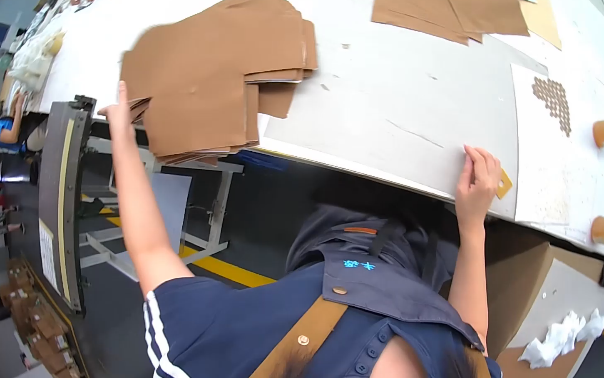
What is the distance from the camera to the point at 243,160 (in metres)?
1.170

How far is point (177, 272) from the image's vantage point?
1.005 feet

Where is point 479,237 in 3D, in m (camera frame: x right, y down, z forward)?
(0.303, 0.081, 0.354)

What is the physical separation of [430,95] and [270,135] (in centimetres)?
30.1

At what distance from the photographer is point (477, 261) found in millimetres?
352

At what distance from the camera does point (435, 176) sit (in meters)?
0.399

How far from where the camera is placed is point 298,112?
0.446 meters

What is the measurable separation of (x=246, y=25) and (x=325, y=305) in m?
0.487

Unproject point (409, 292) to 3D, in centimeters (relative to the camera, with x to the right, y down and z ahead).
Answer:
(12.9, 12.5, 27.2)

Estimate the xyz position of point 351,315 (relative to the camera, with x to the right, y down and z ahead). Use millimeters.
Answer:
(50, 128, 234)

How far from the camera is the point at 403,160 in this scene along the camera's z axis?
16.19 inches

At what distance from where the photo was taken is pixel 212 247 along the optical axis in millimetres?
1112

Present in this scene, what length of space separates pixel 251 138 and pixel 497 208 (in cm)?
46.9

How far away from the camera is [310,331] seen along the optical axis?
0.686 ft

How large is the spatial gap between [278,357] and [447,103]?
1.508ft

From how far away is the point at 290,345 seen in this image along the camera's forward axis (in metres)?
0.191

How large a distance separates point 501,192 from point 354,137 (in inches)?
11.68
